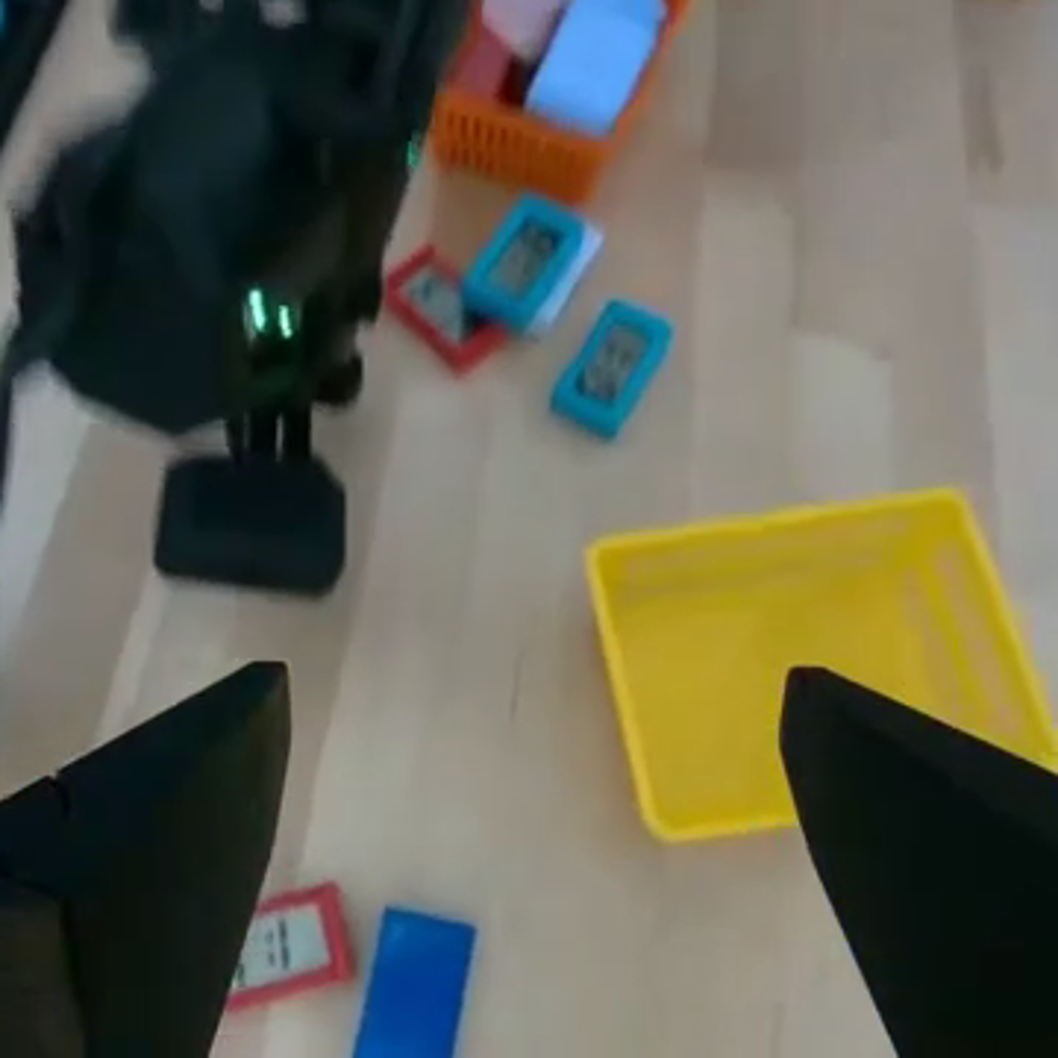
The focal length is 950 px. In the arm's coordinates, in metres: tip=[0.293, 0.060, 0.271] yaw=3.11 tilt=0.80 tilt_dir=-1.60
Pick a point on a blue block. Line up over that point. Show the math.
Blue block: at (424, 944)
Where the gripper would land: (471, 909)
Gap right in the image ≈ -0.018 m
Gap up in the image ≈ -0.014 m
Image right, in the arm's axes = (cos(yaw), sin(yaw)) = (cos(3.11), sin(3.11)) = (-1.000, 0.032)
Image up, in the arm's axes = (-sin(yaw), cos(yaw)) = (-0.032, -1.000)
Move = gap right * image right + gap up * image up = -0.018 * (-1.000, 0.032) + (-0.014) * (-0.032, -1.000) = (0.018, 0.013) m
Target = tip + move = (0.293, 0.060) + (0.018, 0.013) = (0.311, 0.073) m
Distance to move = sqrt(0.018^2 + 0.013^2) = 0.022 m
Already lined up (within 0.02 m)? 0.022 >= 0.02, so no
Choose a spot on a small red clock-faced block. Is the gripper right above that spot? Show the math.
Small red clock-faced block: at (465, 336)
Where the gripper would land: (471, 909)
Gap right in the image ≈ 0.000 m
Gap up in the image ≈ 0.257 m
Image right, in the arm's axes = (cos(yaw), sin(yaw)) = (cos(3.11), sin(3.11)) = (-1.000, 0.032)
Image up, in the arm's axes = (-sin(yaw), cos(yaw)) = (-0.032, -1.000)
Move = gap right * image right + gap up * image up = 0.000 * (-1.000, 0.032) + 0.257 * (-0.032, -1.000) = (-0.008, -0.257) m
Target = tip + move = (0.293, 0.060) + (-0.008, -0.257) = (0.285, -0.197) m
Distance to move = sqrt((-0.008)^2 + (-0.257)^2) = 0.257 m
Lined up (within 0.02 m)? 0.257 >= 0.02, so no
